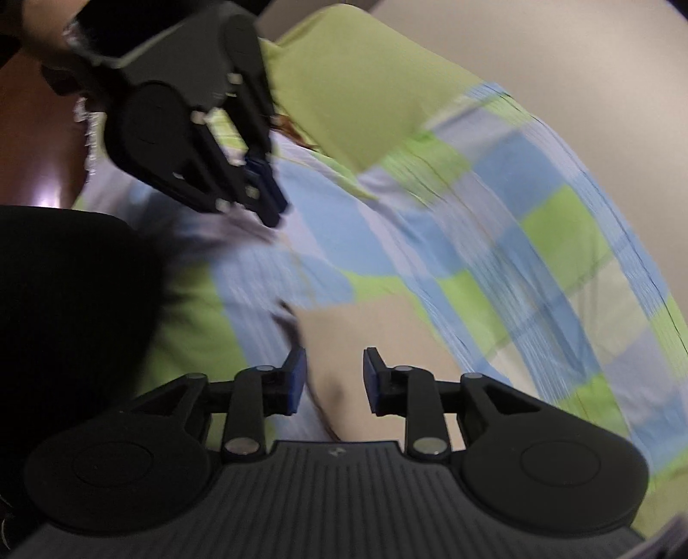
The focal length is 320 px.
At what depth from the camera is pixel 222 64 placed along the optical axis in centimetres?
11.4

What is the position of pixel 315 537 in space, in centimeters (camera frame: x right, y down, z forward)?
(-0.4, 3.6, 3.5)

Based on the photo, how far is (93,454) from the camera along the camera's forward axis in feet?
0.142

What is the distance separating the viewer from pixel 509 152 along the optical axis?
22.61 inches

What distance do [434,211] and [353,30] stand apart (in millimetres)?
725

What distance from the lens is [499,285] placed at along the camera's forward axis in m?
0.566

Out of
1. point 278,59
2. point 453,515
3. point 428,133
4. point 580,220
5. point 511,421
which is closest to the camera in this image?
point 453,515

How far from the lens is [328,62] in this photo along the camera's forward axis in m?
0.839

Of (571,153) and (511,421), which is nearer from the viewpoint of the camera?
(511,421)

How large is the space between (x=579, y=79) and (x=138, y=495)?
1.255 meters

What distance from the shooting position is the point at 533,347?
518 mm

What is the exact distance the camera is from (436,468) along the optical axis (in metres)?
0.050

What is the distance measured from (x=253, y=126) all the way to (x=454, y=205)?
547mm

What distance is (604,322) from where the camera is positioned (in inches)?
17.71

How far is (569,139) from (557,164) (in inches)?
13.72

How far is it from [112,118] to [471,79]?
2.722ft

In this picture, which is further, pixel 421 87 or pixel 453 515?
pixel 421 87

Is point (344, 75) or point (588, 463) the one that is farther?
point (344, 75)

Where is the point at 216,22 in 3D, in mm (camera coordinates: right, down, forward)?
(-55, -114, 99)

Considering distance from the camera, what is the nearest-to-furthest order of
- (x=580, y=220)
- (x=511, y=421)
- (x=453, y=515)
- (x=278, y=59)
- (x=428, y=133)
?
(x=453, y=515)
(x=511, y=421)
(x=580, y=220)
(x=428, y=133)
(x=278, y=59)

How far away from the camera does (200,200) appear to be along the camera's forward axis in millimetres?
143

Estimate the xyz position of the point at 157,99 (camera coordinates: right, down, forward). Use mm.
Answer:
(-75, -75, 101)

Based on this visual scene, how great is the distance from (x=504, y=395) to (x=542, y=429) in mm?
23
